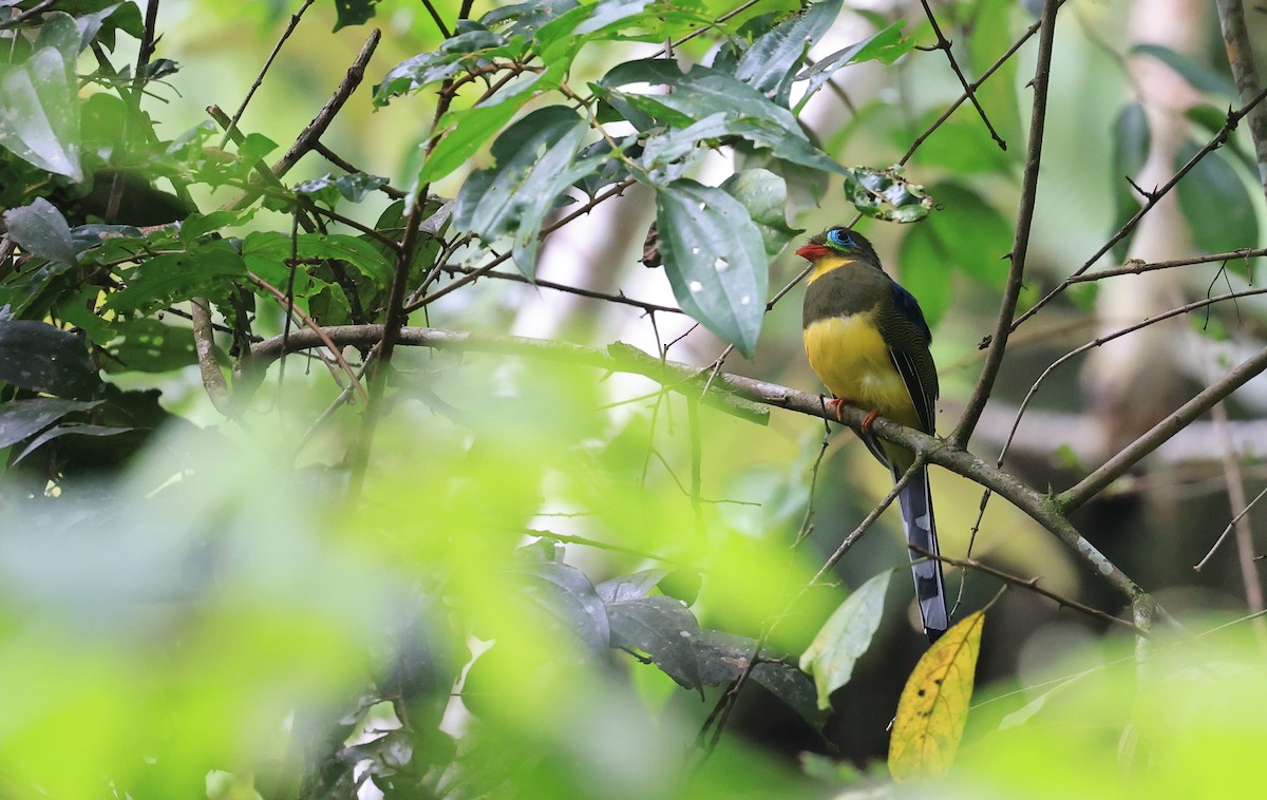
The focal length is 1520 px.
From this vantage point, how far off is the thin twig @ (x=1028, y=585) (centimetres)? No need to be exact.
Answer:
103 centimetres.
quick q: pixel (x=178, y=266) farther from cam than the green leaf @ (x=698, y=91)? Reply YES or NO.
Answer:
YES.
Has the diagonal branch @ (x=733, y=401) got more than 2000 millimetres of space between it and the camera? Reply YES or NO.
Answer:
NO.
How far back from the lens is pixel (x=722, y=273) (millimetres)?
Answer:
911 millimetres.
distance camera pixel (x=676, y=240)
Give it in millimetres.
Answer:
929 millimetres.
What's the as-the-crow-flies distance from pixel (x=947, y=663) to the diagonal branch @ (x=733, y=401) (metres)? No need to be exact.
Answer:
0.38 metres.
